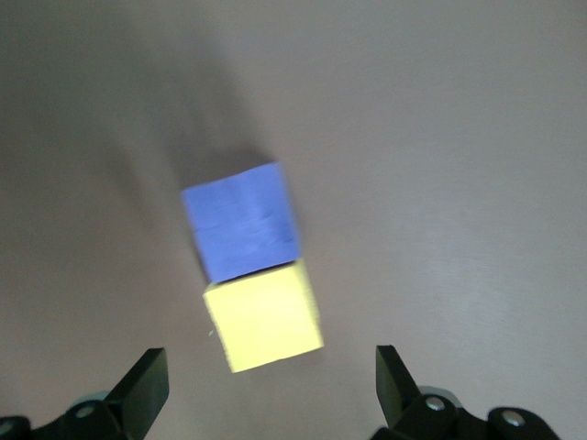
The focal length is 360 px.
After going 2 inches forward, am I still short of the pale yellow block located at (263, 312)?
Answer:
Yes.
